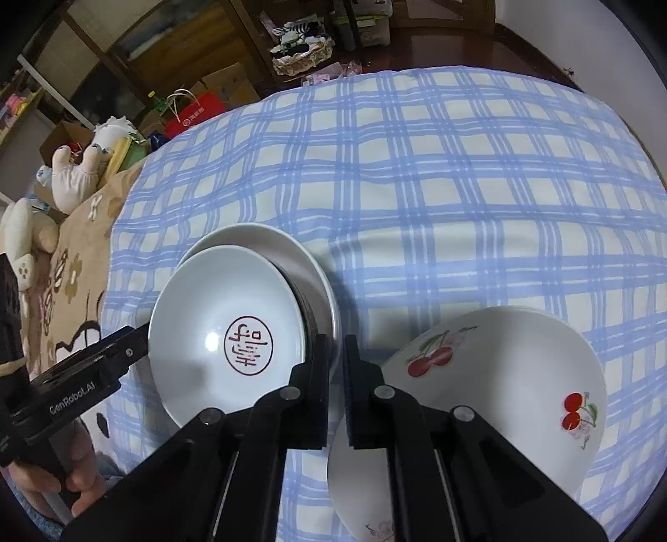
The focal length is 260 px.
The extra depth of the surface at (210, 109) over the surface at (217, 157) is 428 mm.
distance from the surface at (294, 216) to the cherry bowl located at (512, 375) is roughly 194 mm
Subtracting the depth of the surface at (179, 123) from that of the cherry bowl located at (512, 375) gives -552 mm.
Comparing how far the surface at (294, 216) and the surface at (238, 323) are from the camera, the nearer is the surface at (238, 323).
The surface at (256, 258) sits 136 mm from the camera.
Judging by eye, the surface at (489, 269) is 149 mm from the camera.
